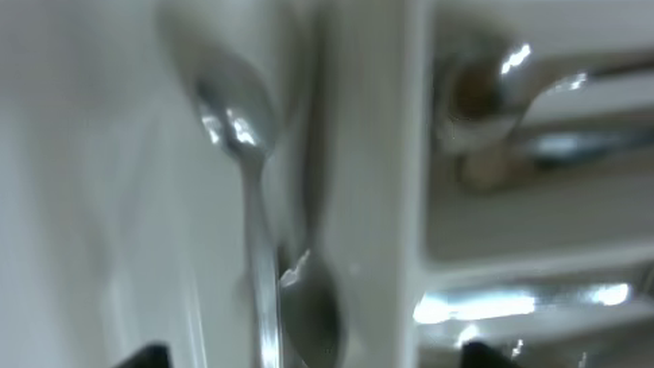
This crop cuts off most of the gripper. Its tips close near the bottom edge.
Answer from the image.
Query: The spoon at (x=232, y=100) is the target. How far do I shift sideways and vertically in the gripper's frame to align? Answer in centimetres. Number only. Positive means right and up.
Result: (-3.0, 4.0)
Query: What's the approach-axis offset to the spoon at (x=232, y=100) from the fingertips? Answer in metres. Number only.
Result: 0.082
